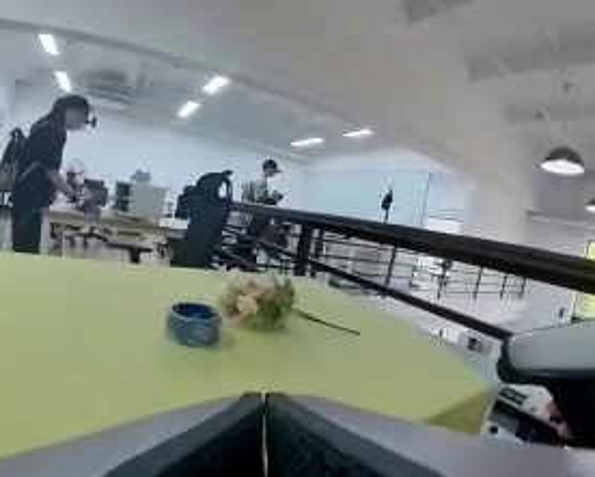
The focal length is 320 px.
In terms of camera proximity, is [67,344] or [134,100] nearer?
[67,344]

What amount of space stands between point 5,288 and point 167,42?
2522 millimetres

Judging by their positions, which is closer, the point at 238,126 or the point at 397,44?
the point at 397,44

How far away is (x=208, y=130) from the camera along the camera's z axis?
6164 mm

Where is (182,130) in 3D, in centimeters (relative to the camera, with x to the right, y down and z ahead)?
(-227.1, -217.5, 605.8)

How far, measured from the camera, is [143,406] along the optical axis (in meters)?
0.297

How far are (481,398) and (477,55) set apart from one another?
16.172ft

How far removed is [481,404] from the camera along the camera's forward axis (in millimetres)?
498

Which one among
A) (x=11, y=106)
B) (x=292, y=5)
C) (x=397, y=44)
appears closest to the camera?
(x=292, y=5)

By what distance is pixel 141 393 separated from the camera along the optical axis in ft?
1.046

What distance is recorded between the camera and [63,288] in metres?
0.556

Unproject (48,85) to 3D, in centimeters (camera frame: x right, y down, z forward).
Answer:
(-475.0, -302.4, 489.9)

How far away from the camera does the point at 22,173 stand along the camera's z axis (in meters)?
1.625

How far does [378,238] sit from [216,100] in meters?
5.596

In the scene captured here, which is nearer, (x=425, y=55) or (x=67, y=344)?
(x=67, y=344)

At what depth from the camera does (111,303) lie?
552 mm

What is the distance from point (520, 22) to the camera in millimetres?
3032

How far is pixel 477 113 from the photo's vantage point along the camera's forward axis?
4552 mm

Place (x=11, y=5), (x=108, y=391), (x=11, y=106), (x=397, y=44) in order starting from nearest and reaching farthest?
1. (x=108, y=391)
2. (x=11, y=5)
3. (x=397, y=44)
4. (x=11, y=106)

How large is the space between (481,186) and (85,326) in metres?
5.883

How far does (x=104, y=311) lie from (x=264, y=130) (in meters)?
6.222

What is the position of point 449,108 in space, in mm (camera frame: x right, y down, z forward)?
(2113, -1763, 4178)

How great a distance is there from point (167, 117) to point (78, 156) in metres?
1.863
